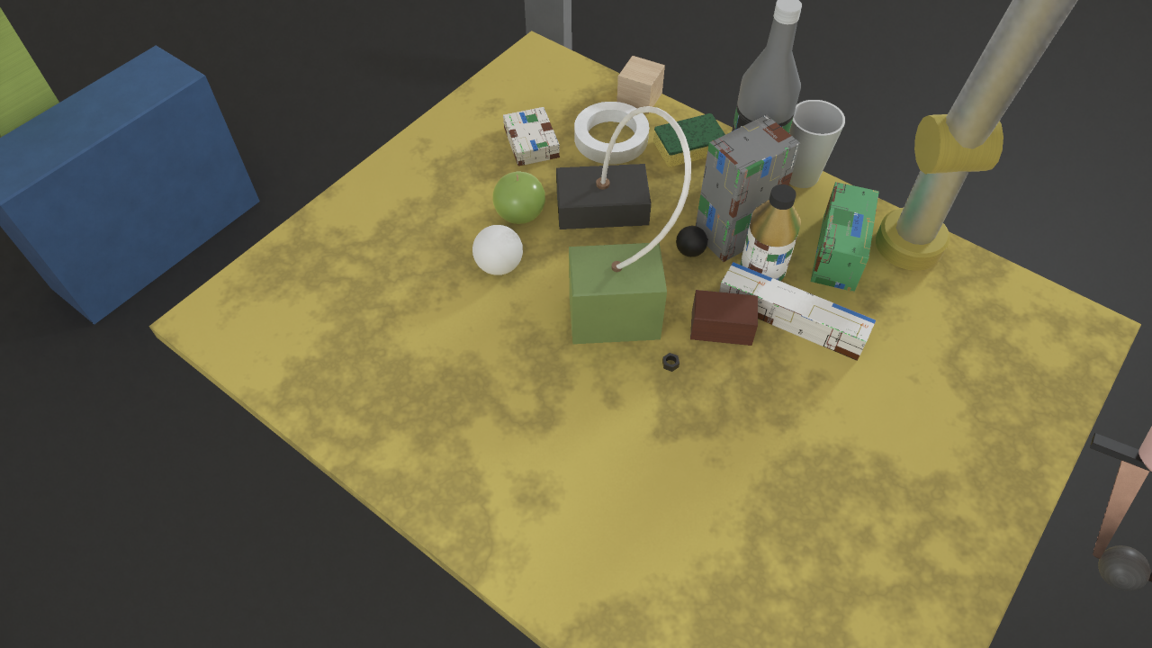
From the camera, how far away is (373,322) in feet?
3.656

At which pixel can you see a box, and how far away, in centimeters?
[801, 311], 107.0 centimeters

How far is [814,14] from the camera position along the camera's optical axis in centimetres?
280.5

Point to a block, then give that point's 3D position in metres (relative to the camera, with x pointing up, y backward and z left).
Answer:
[724, 318], at (0.007, -1.059, -0.183)

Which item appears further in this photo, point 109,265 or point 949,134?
point 109,265

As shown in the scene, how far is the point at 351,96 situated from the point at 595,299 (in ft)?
5.991

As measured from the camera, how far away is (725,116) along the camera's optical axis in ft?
8.263

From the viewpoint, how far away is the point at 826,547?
93.7 centimetres

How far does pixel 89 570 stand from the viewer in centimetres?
173.1

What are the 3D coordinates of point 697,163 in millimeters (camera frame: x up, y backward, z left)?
(241, -1284, -183)

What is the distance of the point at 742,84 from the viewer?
110.4cm

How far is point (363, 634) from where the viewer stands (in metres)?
1.655

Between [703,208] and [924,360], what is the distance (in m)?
0.342

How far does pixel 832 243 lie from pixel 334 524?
47.18 inches

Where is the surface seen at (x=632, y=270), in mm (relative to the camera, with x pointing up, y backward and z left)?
(64, -1031, -68)

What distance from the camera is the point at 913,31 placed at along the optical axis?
2754 mm

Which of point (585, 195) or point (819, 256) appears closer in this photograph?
point (819, 256)

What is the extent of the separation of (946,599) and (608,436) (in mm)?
401

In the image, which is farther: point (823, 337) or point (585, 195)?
point (585, 195)
